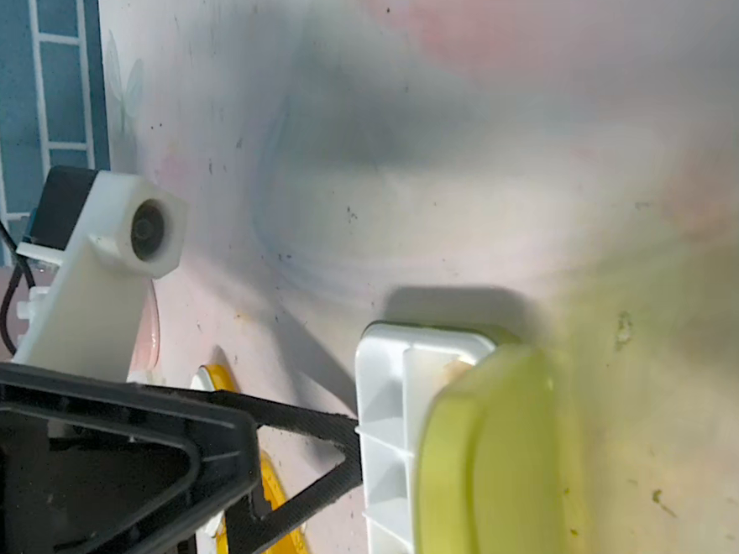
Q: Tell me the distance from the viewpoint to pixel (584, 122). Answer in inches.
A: 5.5 inches
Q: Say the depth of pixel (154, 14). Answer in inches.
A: 14.8 inches
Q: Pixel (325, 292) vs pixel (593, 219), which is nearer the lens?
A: Pixel (593, 219)
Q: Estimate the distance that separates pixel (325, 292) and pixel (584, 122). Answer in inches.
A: 5.0 inches
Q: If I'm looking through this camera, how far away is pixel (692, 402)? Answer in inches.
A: 5.0 inches
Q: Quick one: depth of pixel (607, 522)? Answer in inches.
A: 5.7 inches
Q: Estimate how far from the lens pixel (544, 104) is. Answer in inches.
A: 5.8 inches
